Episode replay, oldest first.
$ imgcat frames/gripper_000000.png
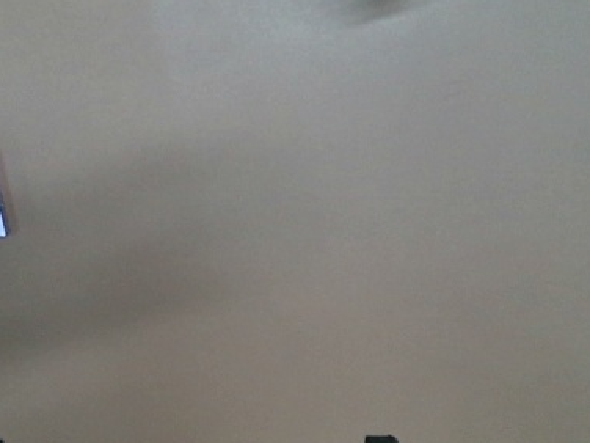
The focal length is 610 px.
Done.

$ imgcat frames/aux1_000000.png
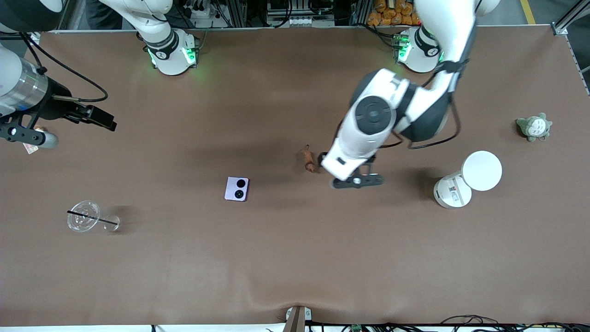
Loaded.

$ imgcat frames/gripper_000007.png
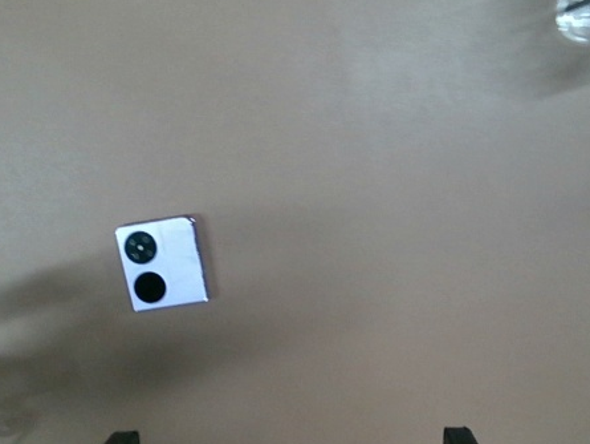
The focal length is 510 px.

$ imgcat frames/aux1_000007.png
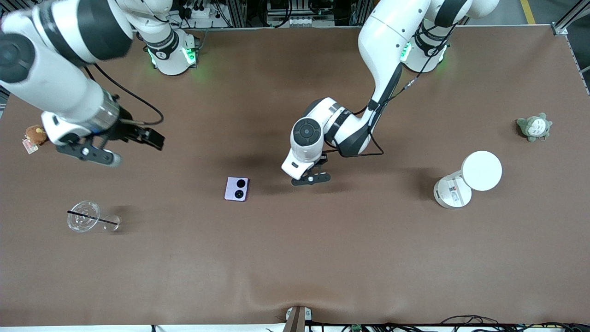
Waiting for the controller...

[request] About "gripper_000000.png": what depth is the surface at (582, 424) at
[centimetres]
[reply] 66.4 cm
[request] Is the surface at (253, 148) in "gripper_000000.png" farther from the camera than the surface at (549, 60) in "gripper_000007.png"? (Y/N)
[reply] Y
